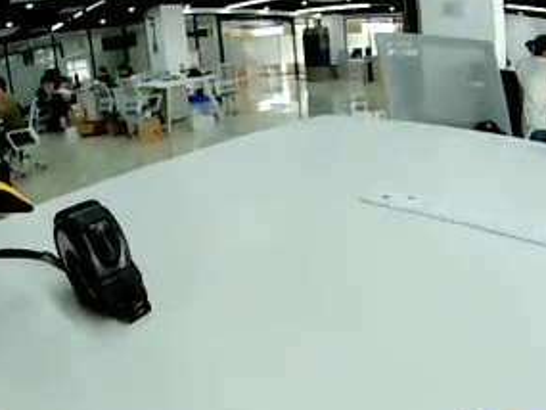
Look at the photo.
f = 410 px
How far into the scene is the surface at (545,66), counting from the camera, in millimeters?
About 2119 mm
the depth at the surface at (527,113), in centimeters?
About 227.1 cm
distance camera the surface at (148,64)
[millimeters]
About 5407 mm
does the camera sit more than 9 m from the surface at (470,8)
No
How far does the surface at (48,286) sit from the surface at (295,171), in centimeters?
About 41.6 cm
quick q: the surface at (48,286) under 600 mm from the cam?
Yes
